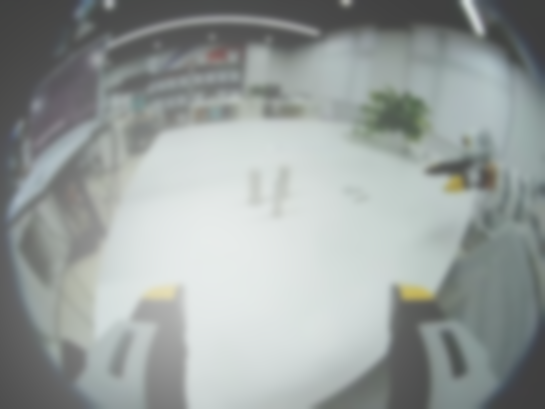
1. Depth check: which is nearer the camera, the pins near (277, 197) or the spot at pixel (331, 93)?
In this photo, of the pins near (277, 197) and the spot at pixel (331, 93), the one closer to the camera is the pins near (277, 197).
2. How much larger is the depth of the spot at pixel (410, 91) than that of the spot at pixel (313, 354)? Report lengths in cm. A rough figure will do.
The difference in camera distance, the spot at pixel (410, 91) minus the spot at pixel (313, 354), is 158 centimeters.
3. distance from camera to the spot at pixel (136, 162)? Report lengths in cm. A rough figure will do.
Looking through the camera, the spot at pixel (136, 162) is about 219 centimeters away.
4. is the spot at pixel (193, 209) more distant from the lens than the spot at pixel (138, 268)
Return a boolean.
True
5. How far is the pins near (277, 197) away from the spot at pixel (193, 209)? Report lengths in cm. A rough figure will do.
A string stretched from the pins near (277, 197) to the spot at pixel (193, 209) would measure 15 centimeters.
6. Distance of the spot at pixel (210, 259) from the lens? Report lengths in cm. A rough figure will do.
In camera coordinates, the spot at pixel (210, 259) has a depth of 22 centimeters.
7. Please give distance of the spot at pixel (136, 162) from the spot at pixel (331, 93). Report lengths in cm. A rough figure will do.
Between the spot at pixel (136, 162) and the spot at pixel (331, 93), the distance is 399 centimeters.
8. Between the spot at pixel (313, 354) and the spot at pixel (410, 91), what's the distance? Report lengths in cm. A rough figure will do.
The vector from the spot at pixel (313, 354) to the spot at pixel (410, 91) has a length of 306 centimeters.
